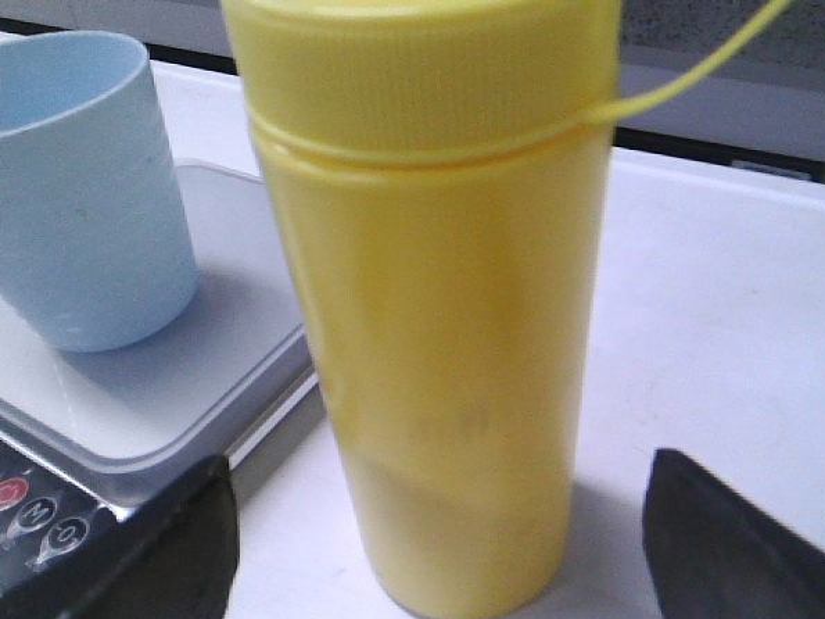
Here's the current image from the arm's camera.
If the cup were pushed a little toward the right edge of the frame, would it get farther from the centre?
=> no
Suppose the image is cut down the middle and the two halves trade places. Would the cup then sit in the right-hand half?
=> yes
